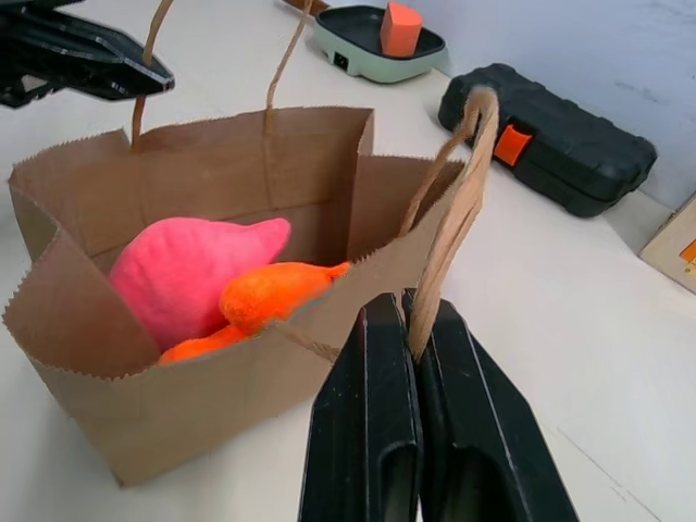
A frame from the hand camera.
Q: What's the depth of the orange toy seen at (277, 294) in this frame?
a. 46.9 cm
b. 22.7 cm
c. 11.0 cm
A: b
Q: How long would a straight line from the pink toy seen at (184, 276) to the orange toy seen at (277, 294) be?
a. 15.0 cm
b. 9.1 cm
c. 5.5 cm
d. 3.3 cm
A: c
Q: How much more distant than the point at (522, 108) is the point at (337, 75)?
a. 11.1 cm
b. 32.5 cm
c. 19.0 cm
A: a
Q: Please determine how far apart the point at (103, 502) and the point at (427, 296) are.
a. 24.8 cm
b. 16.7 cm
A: a
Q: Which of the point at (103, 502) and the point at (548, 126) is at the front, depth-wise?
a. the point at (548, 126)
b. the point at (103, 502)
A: b
